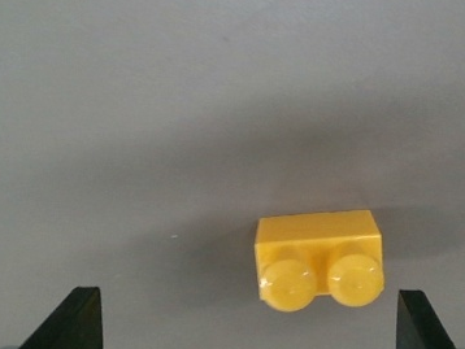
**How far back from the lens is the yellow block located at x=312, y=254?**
Depth: 25.0 cm.

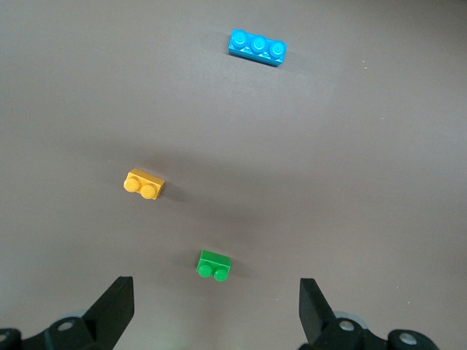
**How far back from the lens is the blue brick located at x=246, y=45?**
Depth: 47.0 cm.

